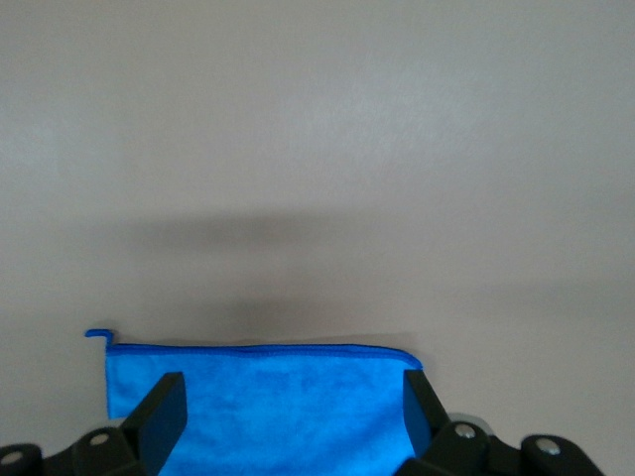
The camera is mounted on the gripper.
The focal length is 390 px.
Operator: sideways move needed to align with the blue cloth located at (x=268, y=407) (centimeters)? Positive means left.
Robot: 3.6
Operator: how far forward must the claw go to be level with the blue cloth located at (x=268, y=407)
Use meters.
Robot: 0.184
